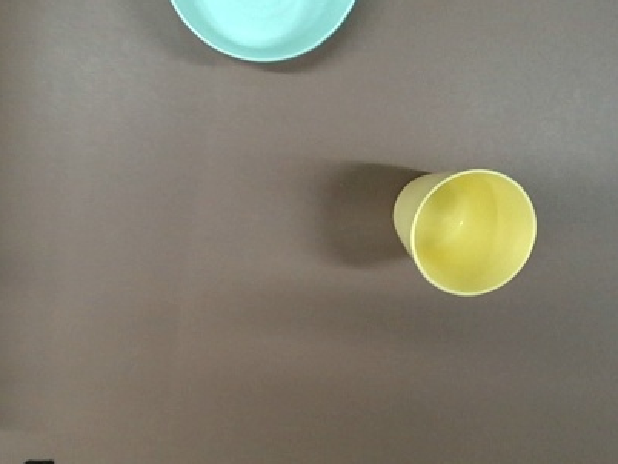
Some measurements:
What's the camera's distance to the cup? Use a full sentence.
The camera sees the cup at a depth of 42.8 cm.

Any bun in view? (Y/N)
N.

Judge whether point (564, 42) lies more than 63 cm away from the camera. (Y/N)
N.

